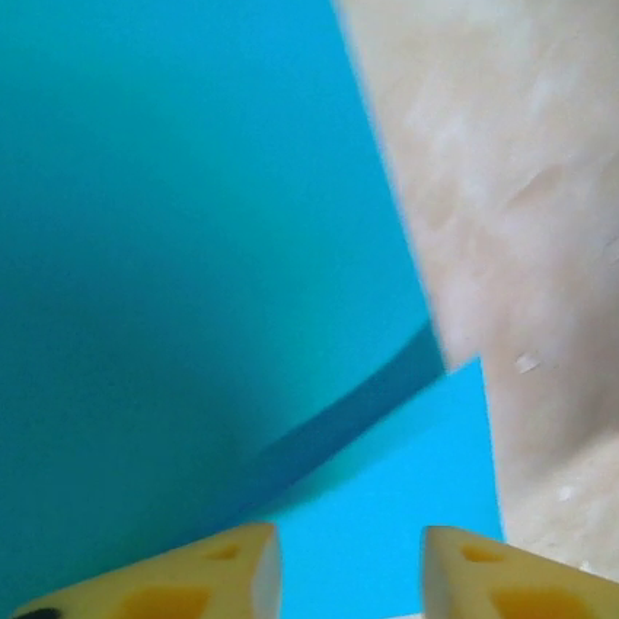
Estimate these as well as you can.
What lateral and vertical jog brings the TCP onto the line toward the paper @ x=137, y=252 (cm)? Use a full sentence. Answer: For the TCP to aim directly at the paper, the required in-plane correction is 3.3 cm left and 4.6 cm up.
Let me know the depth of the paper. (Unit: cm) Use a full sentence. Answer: The camera sees the paper at a depth of 8.7 cm.
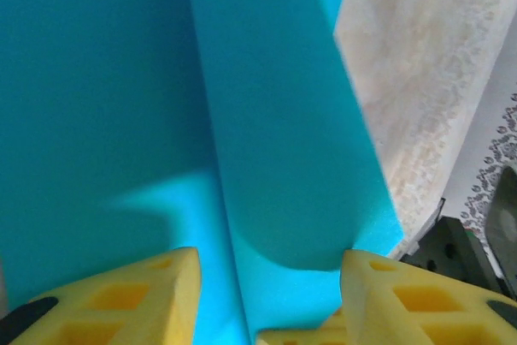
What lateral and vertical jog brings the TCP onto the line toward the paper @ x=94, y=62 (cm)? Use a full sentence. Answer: For the TCP to aim directly at the paper @ x=94, y=62, the required in-plane correction is 3.2 cm left and 5.8 cm up.
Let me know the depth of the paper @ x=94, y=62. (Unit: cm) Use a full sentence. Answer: The camera sees the paper @ x=94, y=62 at a depth of 6.0 cm.
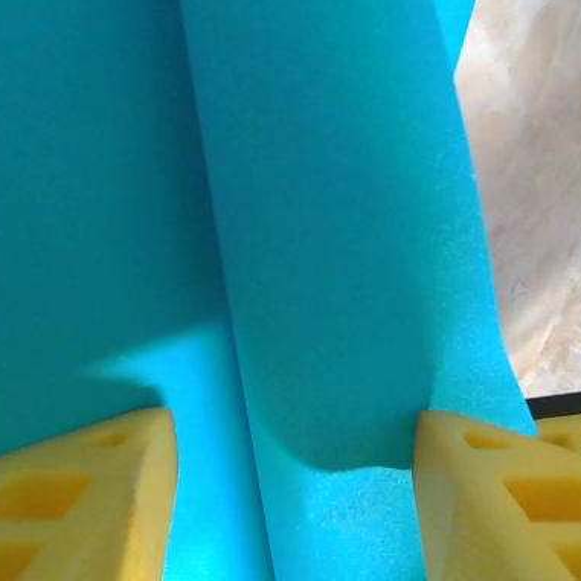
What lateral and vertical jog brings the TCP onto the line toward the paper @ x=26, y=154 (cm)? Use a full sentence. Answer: For the TCP to aim directly at the paper @ x=26, y=154, the required in-plane correction is 2.9 cm left and 5.0 cm up.
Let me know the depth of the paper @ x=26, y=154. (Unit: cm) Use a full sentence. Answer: The camera sees the paper @ x=26, y=154 at a depth of 6.4 cm.
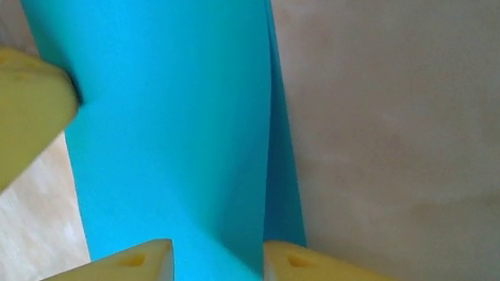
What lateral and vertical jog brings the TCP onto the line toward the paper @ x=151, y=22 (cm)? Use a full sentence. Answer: For the TCP to aim directly at the paper @ x=151, y=22, the required in-plane correction is 1.6 cm left and 4.5 cm up.
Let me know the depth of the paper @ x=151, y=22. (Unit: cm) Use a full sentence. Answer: The camera sees the paper @ x=151, y=22 at a depth of 10.4 cm.
